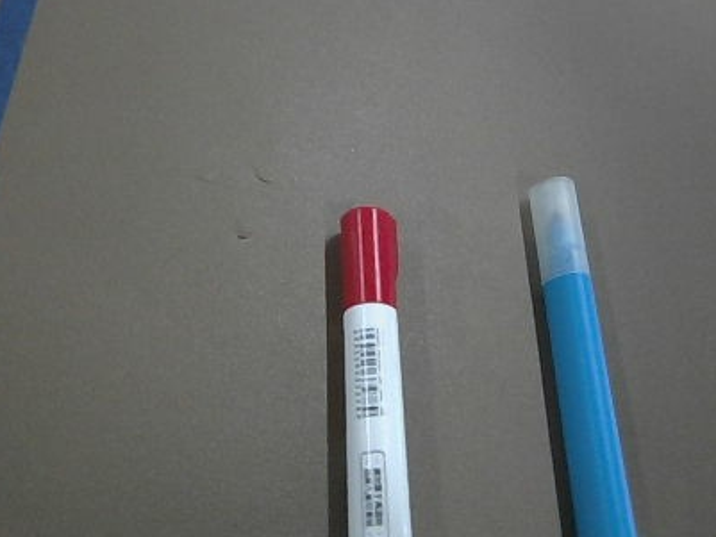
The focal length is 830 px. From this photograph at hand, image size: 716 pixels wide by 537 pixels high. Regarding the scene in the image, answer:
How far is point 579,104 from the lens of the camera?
0.308 m

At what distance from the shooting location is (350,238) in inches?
9.33

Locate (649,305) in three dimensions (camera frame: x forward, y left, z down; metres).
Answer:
(0.274, -0.096, 0.012)

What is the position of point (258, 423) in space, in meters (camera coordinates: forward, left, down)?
(0.214, 0.025, 0.039)

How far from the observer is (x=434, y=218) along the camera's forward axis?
0.860 ft

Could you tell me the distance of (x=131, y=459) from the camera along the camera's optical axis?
7.93 inches

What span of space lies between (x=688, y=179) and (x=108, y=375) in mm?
219

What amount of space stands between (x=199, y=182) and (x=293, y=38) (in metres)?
0.070

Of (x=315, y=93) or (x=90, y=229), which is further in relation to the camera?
(x=315, y=93)

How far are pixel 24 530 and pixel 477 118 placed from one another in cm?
18.9

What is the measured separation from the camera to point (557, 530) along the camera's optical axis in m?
0.226

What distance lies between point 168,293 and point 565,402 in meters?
0.115

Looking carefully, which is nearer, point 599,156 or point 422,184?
point 422,184

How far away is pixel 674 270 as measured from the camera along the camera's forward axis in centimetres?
28.4

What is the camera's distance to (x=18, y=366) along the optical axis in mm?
204

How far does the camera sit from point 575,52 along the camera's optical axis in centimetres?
32.2

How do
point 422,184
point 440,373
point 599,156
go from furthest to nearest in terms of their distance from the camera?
1. point 599,156
2. point 422,184
3. point 440,373

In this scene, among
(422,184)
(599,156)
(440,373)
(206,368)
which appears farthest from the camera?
(599,156)

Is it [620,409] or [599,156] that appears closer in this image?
[620,409]

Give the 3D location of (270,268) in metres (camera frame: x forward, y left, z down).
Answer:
(0.236, 0.025, 0.000)

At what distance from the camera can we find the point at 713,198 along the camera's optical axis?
0.307 meters

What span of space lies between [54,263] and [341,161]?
0.091 meters

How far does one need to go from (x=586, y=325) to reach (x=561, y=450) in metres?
0.037
